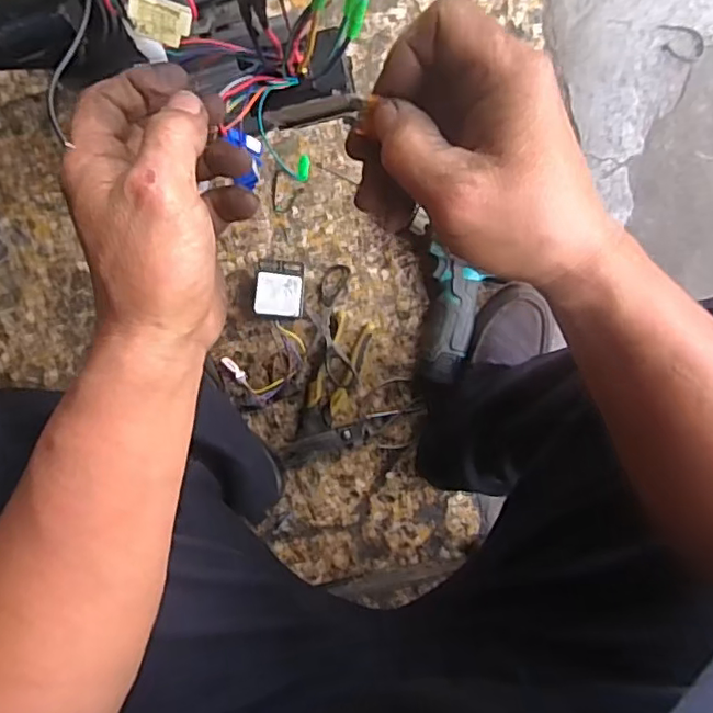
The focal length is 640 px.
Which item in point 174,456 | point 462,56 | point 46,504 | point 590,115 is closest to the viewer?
point 462,56

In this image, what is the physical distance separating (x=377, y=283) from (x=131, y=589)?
528 millimetres

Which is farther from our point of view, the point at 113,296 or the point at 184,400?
the point at 184,400

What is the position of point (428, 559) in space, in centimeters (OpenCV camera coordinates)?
(9.0, 25.4, 80.3)

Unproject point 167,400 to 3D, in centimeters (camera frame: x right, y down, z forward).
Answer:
(-8.5, 2.0, 29.0)

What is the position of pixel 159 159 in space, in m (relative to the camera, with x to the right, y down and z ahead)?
(-0.079, -0.079, 0.258)

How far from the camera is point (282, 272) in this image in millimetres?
730

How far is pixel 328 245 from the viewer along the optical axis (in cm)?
76.7

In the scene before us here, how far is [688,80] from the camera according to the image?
796mm

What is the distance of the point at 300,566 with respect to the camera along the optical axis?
795mm

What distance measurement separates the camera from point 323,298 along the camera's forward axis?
76.6cm

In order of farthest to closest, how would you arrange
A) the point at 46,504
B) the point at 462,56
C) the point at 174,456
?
the point at 174,456, the point at 46,504, the point at 462,56

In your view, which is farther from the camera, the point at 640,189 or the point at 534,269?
the point at 640,189

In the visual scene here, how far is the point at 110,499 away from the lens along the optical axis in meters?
0.285

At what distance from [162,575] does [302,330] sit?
464mm

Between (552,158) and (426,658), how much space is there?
13.11 inches

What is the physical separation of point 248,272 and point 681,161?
0.559 m

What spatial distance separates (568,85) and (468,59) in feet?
1.994

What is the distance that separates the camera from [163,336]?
27.4 cm

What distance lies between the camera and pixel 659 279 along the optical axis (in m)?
0.276

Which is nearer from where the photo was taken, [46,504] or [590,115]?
[46,504]

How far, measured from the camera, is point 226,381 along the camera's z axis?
76.0cm

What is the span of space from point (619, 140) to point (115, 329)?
716 millimetres
